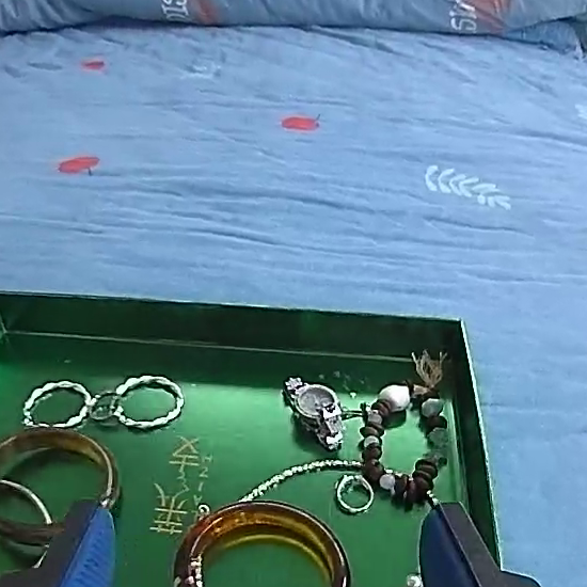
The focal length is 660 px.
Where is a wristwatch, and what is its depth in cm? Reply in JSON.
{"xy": [319, 414], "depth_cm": 34.1}
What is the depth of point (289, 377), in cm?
38.5
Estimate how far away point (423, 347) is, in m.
0.387
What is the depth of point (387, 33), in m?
1.115
